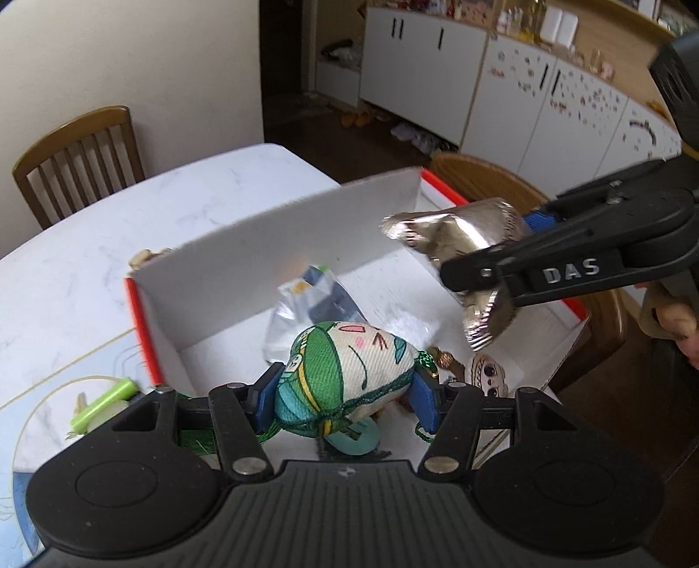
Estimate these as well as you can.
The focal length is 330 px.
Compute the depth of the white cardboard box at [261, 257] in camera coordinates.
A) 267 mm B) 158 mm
A
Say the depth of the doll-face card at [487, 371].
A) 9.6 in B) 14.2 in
A
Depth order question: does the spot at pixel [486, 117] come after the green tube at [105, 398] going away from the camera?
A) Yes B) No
A
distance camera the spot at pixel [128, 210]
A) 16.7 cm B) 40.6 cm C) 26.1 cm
B
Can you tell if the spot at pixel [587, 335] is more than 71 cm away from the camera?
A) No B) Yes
A
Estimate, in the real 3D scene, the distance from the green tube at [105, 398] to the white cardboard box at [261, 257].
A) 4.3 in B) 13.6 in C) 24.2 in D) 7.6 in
D
